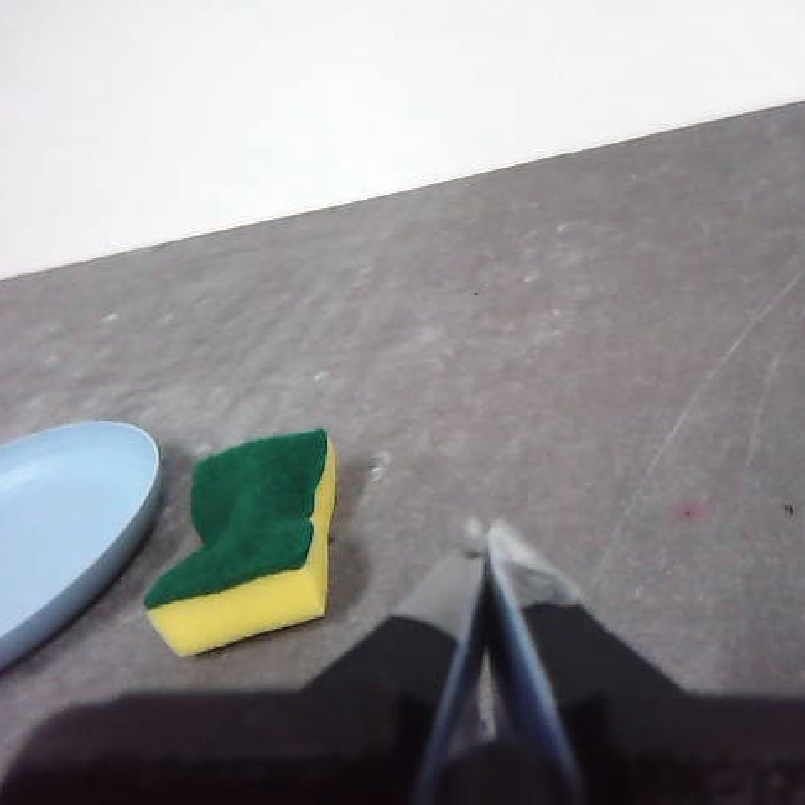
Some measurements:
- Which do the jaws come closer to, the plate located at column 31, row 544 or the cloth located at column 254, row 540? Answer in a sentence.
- The cloth, it's closer.
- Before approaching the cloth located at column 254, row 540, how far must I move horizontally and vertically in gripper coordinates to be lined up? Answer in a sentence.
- Shift 3.7 inches to the left and 3.6 inches down.
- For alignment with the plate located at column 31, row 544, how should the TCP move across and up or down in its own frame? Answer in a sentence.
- To center the plate located at column 31, row 544 on the tool axis, the gripper moves 9.5 inches to the left and 5.7 inches down.
